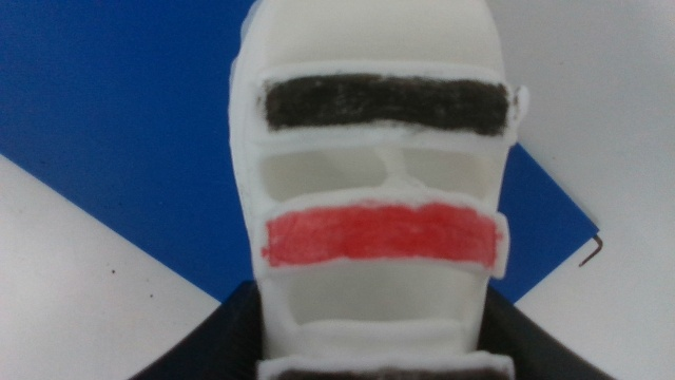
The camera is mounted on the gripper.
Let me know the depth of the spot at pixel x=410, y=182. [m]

Around 0.08 metres

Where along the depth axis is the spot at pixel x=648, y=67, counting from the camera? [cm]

Around 14 centimetres

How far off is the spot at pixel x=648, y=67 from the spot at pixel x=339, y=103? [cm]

Around 11 centimetres

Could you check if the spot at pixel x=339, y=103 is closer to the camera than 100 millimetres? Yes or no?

Yes

